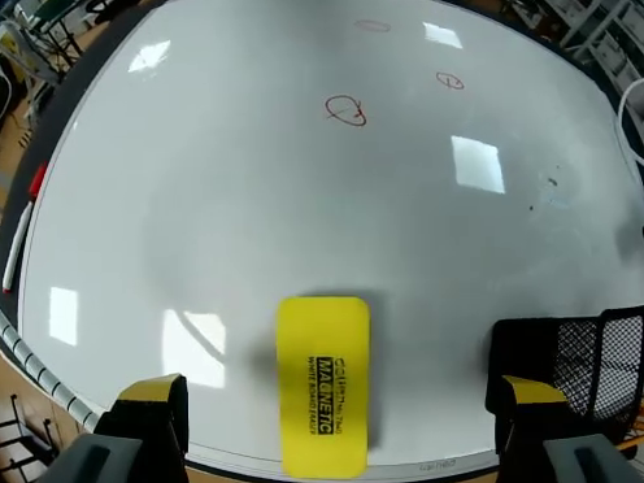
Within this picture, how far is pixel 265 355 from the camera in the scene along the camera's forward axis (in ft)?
0.517

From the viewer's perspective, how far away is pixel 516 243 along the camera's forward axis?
178mm

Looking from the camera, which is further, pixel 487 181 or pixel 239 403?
pixel 487 181

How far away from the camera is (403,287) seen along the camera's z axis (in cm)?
16.9

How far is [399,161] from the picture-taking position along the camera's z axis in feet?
0.631

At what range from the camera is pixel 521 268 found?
0.173m

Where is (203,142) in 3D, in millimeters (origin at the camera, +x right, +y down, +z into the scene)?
(-96, -81, 196)

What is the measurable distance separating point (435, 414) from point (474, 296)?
8.8 centimetres

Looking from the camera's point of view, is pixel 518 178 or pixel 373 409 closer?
pixel 373 409

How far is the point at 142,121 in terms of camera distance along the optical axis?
205 millimetres

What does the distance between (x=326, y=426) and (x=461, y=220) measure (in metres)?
0.164

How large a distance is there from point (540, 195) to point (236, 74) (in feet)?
0.996

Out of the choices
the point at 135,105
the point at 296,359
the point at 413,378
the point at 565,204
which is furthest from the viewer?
the point at 135,105

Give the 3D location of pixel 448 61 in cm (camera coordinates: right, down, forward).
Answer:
(13.3, -20.2, 23.0)

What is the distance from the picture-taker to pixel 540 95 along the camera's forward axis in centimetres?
23.0

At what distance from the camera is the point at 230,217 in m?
0.180

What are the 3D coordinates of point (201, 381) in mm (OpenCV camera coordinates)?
(-82, 90, 152)

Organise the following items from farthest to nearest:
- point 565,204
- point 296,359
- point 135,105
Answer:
point 135,105
point 565,204
point 296,359

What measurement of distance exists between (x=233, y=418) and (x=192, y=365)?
0.145 ft

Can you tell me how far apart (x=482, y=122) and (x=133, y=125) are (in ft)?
1.094

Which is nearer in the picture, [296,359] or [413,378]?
[296,359]

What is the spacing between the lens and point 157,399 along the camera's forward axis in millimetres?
73
